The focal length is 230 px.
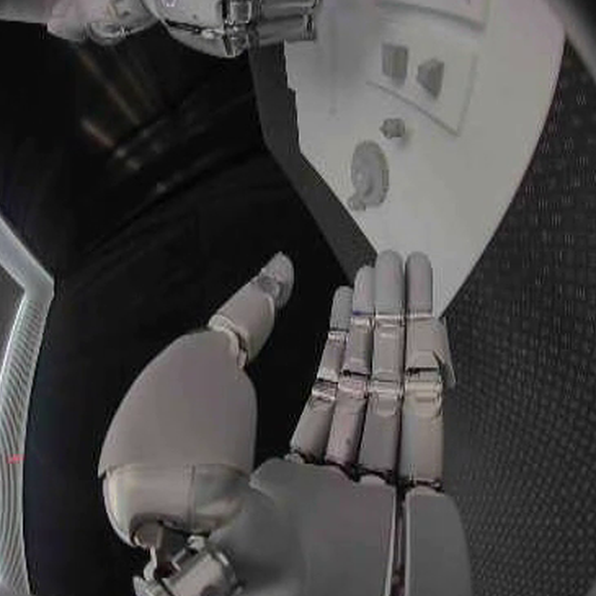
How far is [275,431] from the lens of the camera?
575 millimetres

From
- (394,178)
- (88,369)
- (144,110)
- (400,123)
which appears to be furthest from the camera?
(144,110)

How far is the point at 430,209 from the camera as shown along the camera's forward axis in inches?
6.65

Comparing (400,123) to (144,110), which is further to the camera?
(144,110)

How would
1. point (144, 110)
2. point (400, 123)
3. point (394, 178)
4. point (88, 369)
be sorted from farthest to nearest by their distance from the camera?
point (144, 110) → point (88, 369) → point (394, 178) → point (400, 123)

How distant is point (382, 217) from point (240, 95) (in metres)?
1.139

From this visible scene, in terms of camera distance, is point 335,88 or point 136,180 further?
point 136,180

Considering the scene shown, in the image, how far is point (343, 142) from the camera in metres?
0.252

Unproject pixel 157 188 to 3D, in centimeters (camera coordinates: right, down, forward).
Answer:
(-75.7, -51.0, 104.7)

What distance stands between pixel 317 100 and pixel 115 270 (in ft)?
3.569

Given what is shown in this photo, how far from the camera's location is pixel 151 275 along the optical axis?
0.841 meters

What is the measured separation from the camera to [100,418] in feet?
1.838

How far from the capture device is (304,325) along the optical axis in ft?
2.318

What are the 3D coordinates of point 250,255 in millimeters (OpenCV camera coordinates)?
(-188, -139, 889)

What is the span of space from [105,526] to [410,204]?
40.89 inches

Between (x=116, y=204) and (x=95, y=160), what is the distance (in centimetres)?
24.3

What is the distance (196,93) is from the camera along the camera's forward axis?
892mm

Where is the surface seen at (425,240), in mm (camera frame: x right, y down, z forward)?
(115, -44, 186)

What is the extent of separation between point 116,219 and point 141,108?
0.517 m

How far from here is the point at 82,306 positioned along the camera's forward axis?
2.542ft

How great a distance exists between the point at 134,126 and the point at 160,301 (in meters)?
0.785

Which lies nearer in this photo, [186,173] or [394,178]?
[394,178]

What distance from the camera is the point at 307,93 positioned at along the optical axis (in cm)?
27.6
